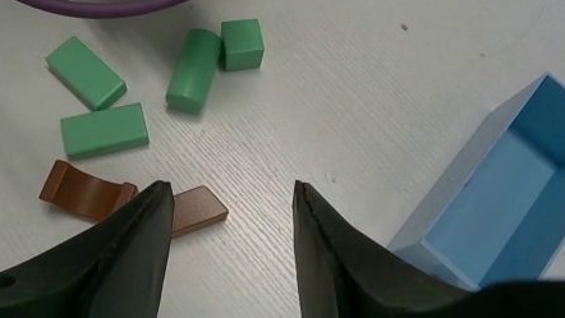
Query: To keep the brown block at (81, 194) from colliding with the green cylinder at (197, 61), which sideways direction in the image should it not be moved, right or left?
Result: Right
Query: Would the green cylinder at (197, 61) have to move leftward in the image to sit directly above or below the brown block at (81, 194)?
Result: Yes
